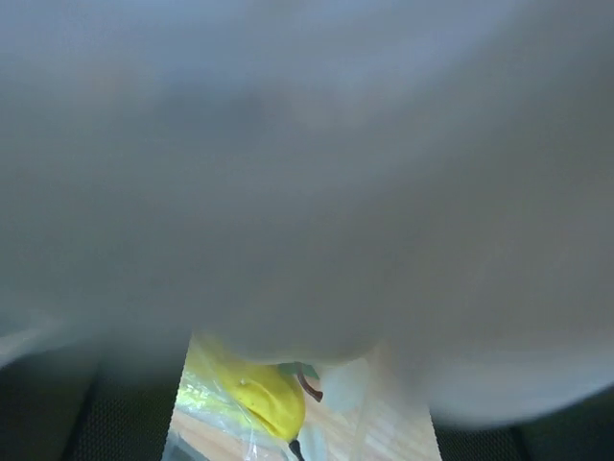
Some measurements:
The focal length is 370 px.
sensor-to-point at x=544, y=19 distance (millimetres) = 183
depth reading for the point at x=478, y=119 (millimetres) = 196
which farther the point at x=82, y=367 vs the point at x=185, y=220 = point at x=185, y=220
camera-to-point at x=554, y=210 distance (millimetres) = 191
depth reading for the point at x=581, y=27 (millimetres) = 179
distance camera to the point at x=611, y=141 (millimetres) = 179
